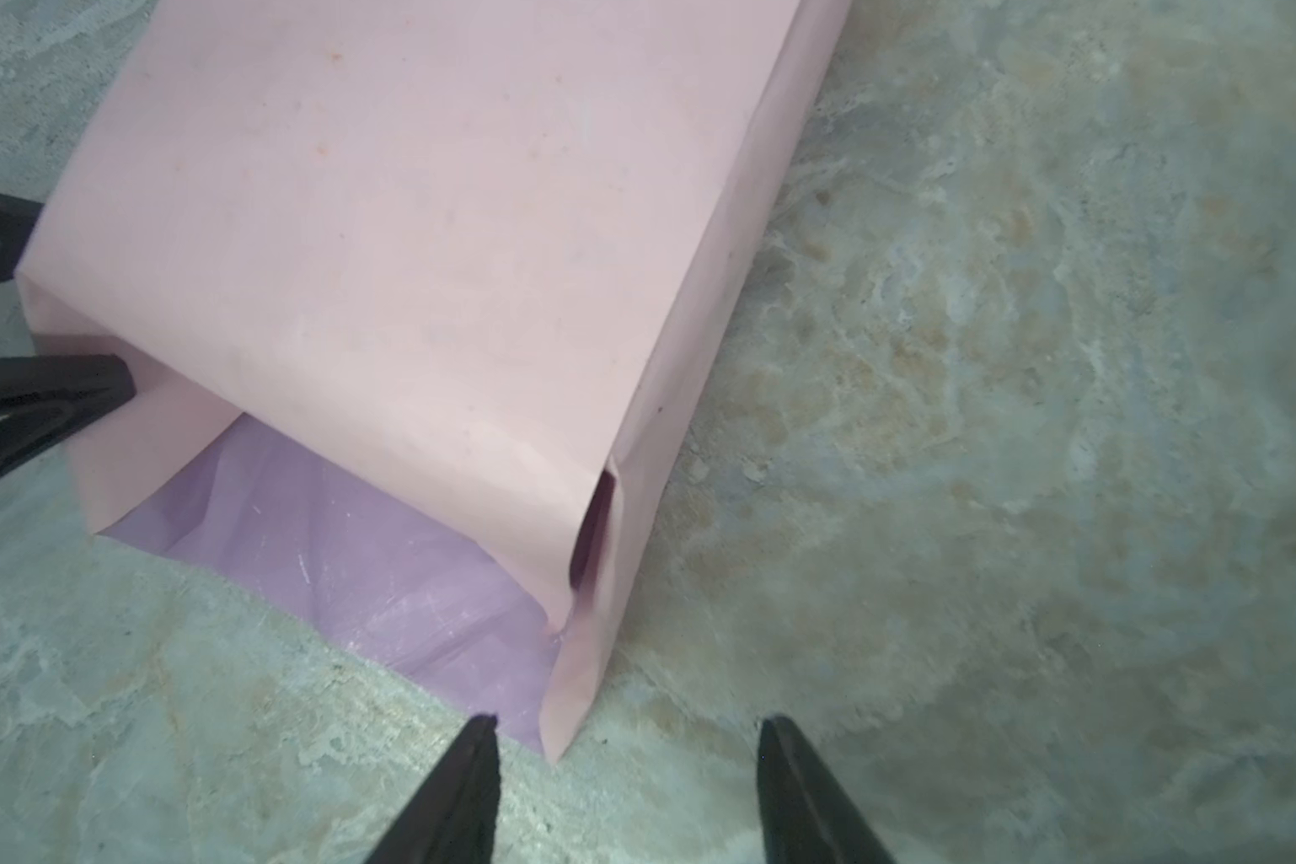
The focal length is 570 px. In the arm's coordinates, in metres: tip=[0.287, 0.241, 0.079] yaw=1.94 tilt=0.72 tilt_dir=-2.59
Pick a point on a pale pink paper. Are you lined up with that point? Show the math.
Pale pink paper: at (404, 217)
Spot straight below the gripper: (662, 678)
Offset right in the picture ≈ -0.040 m
Offset up in the picture ≈ 0.090 m
Picture right, in the arm's axes = (cos(yaw), sin(yaw)) = (cos(1.94), sin(1.94)) = (-0.361, 0.933)
Picture up, in the arm's axes = (-sin(yaw), cos(yaw)) = (-0.933, -0.361)
Move = offset right × picture right + offset up × picture up = -0.040 × (-0.361, 0.933) + 0.090 × (-0.933, -0.361) = (-0.070, -0.070) m
Target = tip + move = (0.287, 0.241) + (-0.070, -0.070) = (0.217, 0.171) m
Length of the move = √((-0.070)² + (-0.070)²) = 0.099 m
Lined up (within 0.02 m)? 0.099 ≥ 0.02, so no
